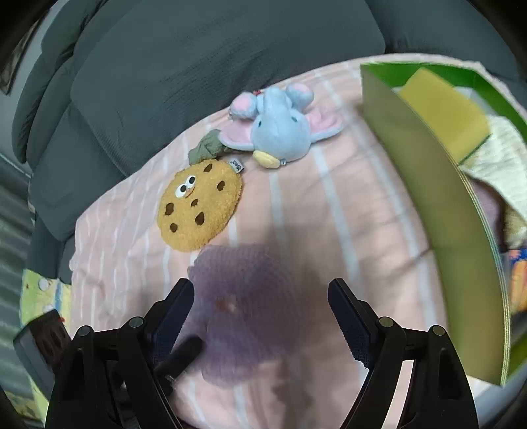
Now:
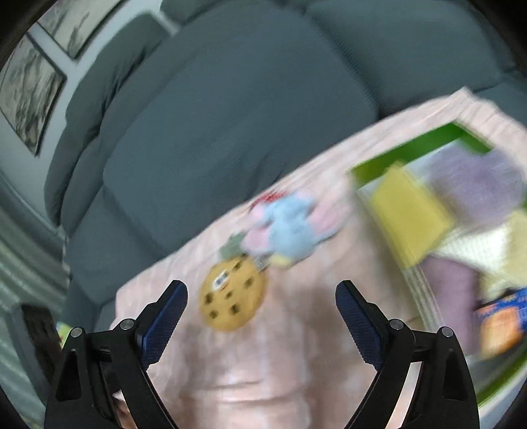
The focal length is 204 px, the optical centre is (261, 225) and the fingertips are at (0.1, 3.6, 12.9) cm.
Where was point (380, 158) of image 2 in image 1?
[400, 65]
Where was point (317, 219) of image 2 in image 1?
[314, 118]
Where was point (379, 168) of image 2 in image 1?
[397, 78]
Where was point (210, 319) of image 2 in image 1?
[169, 232]
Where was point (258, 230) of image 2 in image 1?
[238, 122]
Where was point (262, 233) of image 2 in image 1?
[243, 127]
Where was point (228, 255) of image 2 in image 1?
[197, 156]
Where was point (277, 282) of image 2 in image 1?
[259, 186]
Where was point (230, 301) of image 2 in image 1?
[195, 210]
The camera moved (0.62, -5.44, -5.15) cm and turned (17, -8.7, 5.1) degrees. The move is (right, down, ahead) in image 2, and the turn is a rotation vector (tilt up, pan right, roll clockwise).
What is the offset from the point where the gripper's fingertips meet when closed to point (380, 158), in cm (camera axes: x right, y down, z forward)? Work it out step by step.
In image 1: (400, 65)
Lens distortion: too large to triangulate
Depth ≈ 19.4 cm
Right of the camera ≈ 13.5 cm
Down from the camera ≈ -7.6 cm
From the fingertips = (right, down, depth) − fingertips = (13.5, -7.6, 19.4) − (0.1, 3.6, 12.9) = (13.4, -11.2, 6.5) cm
Between the fingers? no
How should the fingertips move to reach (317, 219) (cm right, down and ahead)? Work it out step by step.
In image 1: (314, 118)
Lens distortion: too large to triangulate
Depth ≈ 27.1 cm
Right of the camera ≈ 7.7 cm
Down from the camera ≈ -0.8 cm
From the fingertips = (right, down, depth) − fingertips = (7.7, -0.8, 27.1) − (0.1, 3.6, 12.9) = (7.6, -4.4, 14.2) cm
Between the fingers? no
